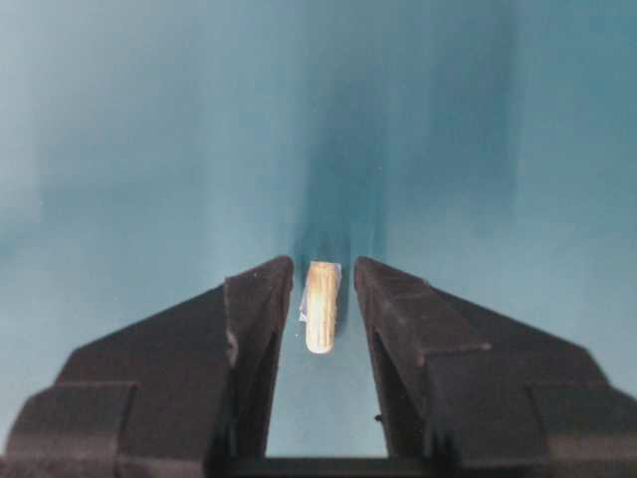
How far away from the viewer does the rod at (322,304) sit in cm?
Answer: 17.0
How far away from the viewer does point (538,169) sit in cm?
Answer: 18.0
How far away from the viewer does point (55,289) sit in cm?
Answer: 18.8
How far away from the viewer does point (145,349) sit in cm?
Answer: 9.2
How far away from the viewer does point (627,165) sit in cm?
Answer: 18.0
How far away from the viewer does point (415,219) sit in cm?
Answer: 18.3
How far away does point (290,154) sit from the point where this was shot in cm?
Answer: 17.8
